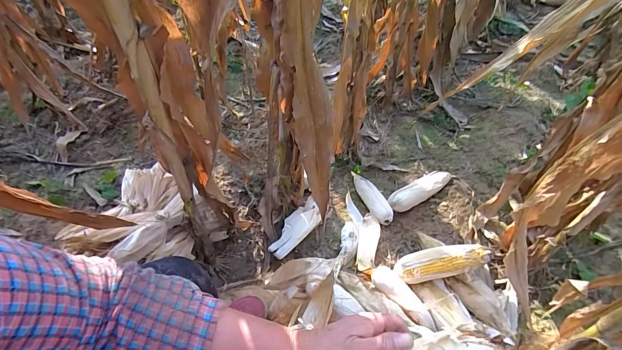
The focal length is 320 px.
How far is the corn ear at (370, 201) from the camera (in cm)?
100.8
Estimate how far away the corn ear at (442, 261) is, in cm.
74.9
